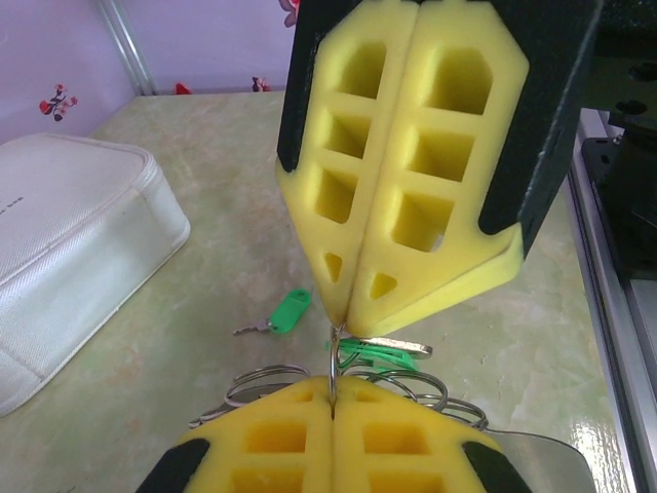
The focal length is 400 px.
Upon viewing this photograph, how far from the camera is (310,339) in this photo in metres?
0.320

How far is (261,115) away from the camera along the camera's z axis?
628mm

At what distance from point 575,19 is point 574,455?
0.253m

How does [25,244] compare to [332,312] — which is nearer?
[332,312]

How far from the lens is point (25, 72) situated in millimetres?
595

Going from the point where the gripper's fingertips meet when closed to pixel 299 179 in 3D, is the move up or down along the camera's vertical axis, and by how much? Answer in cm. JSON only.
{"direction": "up", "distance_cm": 4.4}

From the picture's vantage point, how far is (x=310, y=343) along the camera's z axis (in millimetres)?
317

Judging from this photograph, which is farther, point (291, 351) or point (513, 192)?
point (291, 351)

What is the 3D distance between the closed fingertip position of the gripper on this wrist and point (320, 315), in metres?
0.241

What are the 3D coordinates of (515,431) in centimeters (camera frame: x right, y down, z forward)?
(11.6, 11.5, 24.7)

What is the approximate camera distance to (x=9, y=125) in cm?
58.1

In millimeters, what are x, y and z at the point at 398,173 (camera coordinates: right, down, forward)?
(12, -13, 72)

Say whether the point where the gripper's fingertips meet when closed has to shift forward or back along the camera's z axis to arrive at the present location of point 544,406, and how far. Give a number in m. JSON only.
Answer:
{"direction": "forward", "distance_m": 0.161}

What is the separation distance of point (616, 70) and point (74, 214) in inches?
14.63

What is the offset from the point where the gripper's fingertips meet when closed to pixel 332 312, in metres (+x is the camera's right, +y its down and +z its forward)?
(0.000, -0.016, -0.011)

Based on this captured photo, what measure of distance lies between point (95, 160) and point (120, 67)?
1.523 ft

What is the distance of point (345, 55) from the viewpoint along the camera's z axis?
0.077m

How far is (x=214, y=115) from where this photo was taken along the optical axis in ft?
2.147

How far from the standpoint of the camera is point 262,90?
0.758 m

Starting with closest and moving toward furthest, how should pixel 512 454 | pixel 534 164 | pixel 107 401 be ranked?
1. pixel 534 164
2. pixel 512 454
3. pixel 107 401

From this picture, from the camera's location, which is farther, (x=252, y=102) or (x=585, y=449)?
(x=252, y=102)

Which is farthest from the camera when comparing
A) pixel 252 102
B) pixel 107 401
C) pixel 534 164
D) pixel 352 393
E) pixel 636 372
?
pixel 252 102

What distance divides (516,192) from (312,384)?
2.14 inches

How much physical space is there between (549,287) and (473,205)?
30.1cm

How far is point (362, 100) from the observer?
0.245ft

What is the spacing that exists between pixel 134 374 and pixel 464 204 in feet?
1.075

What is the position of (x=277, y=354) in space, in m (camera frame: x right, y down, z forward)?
(-0.040, 0.085, 0.314)
